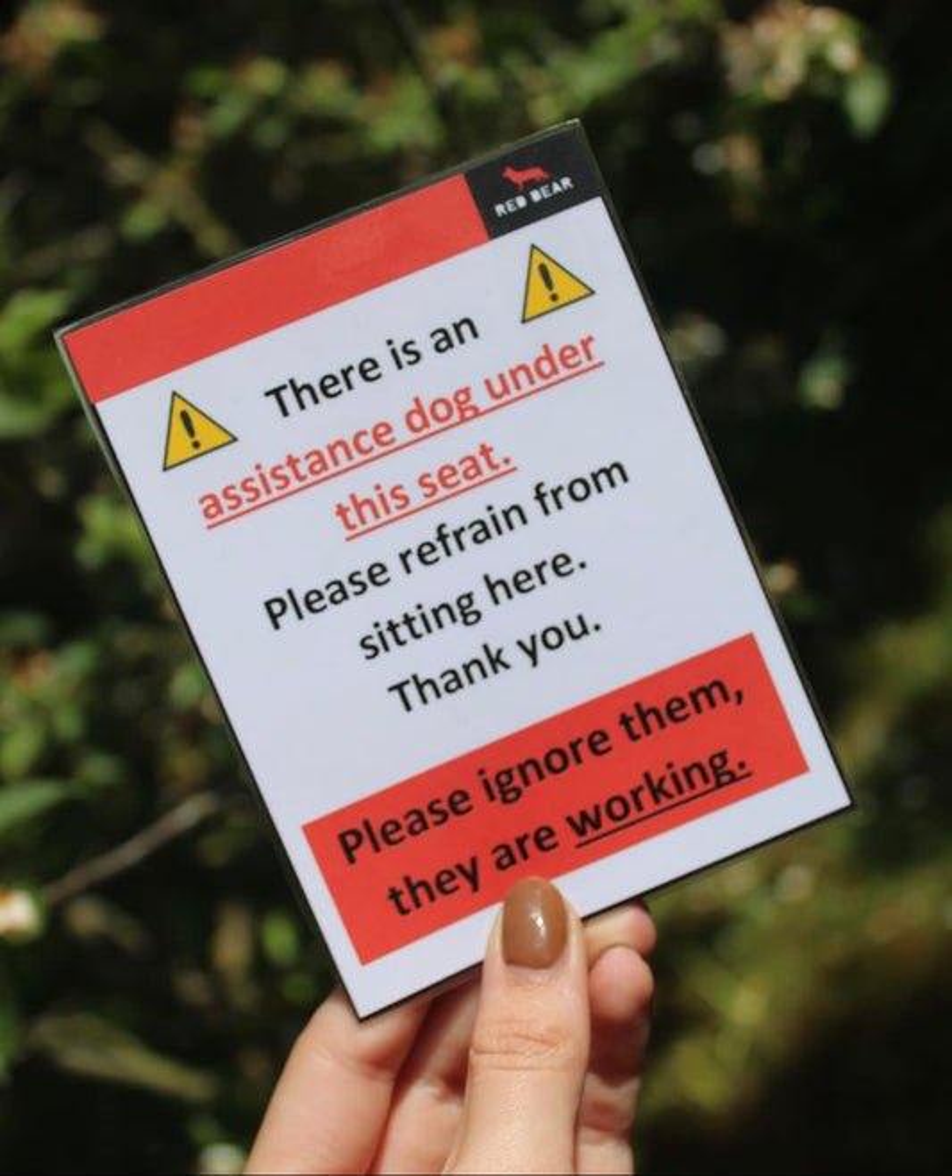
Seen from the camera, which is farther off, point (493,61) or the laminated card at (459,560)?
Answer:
Point (493,61)
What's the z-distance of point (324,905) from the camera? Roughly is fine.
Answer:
30 centimetres
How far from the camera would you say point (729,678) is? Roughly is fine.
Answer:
31 centimetres
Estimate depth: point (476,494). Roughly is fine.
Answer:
30 centimetres
